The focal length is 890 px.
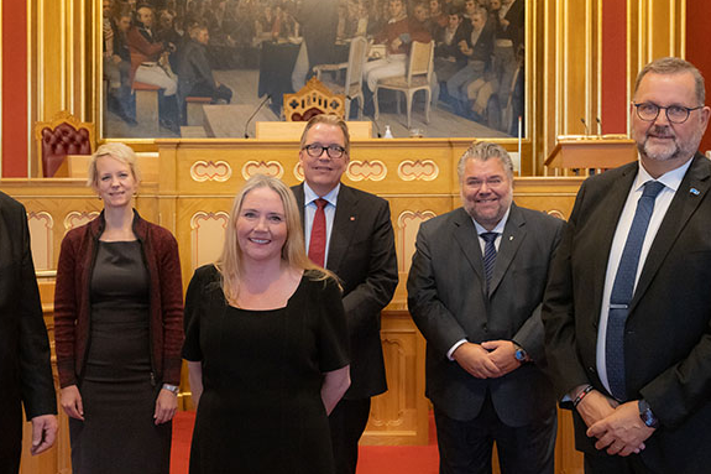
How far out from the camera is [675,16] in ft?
31.2

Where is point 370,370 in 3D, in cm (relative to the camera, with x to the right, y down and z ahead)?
(5, 45, 303)

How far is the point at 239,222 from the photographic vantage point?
224cm

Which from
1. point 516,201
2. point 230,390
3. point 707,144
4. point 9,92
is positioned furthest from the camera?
point 707,144

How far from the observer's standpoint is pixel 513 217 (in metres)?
3.14

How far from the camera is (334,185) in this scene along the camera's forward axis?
309cm

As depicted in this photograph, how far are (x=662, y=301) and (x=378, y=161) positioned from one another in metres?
3.75

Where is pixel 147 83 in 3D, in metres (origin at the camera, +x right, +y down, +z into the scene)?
(-2.24, -1.65, 9.55)

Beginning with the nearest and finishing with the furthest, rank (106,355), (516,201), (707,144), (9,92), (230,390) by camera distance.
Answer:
(230,390) → (106,355) → (516,201) → (9,92) → (707,144)

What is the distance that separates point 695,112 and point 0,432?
186cm

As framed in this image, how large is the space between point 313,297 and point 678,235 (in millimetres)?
877

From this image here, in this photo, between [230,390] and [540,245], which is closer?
[230,390]

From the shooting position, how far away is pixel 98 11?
944 centimetres

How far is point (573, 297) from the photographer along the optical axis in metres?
2.42

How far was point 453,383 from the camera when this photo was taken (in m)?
3.07

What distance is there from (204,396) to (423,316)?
42.6 inches

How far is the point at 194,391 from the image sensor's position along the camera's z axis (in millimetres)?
2362

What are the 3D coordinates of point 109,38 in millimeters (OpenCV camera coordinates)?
(-2642, -2125, 9497)

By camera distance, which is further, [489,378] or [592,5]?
[592,5]

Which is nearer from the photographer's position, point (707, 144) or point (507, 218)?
point (507, 218)

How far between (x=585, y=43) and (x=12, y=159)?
240 inches

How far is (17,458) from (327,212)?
1317 millimetres

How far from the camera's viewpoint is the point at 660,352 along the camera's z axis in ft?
6.98
